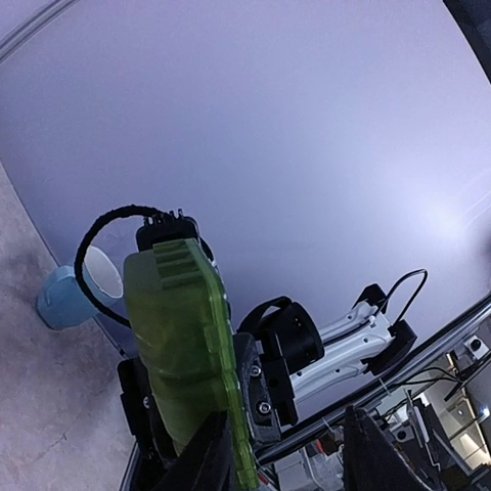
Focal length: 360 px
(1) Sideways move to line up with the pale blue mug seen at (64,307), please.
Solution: Left: 11.0 in
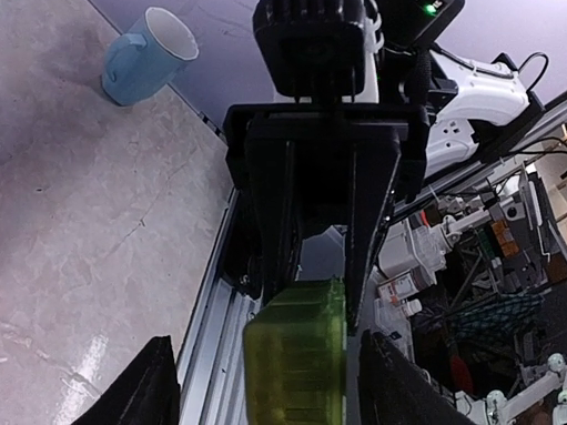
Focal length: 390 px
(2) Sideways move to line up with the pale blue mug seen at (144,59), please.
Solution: Left: 5.1 in
